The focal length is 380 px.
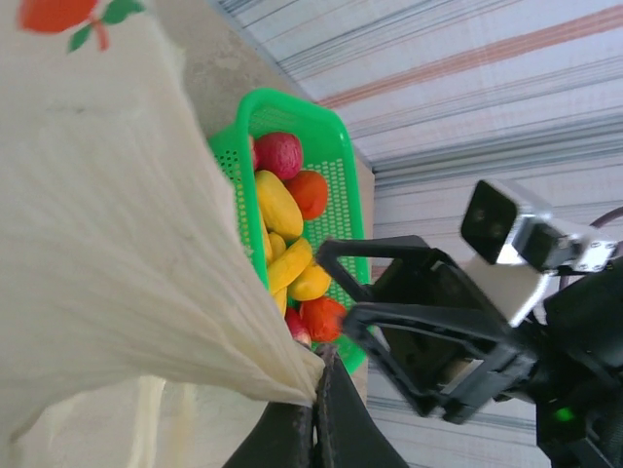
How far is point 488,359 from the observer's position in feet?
0.645

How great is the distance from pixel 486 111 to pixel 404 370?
0.679m

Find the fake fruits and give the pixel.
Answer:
[277,205]

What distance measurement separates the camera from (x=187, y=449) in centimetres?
40.6

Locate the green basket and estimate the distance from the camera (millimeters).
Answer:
(336, 157), 599 millimeters

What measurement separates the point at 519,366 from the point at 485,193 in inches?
3.85

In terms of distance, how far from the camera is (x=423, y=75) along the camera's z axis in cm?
65.5

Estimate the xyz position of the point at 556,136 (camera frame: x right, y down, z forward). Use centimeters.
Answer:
(51.3, -19.7, 77.5)

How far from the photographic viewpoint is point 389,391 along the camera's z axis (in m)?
0.834

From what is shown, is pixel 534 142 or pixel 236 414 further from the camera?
pixel 534 142

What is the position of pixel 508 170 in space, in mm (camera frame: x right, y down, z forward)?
(444, -135, 832)

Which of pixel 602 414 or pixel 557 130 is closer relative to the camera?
pixel 602 414

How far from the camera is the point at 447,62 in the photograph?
0.621 meters

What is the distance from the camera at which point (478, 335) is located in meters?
0.195

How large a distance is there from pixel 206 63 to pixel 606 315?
1.568 feet

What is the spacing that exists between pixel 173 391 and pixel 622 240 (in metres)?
0.801

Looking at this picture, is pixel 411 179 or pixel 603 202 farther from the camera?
pixel 411 179

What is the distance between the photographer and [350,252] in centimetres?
23.5

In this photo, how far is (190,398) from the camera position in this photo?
1.362ft
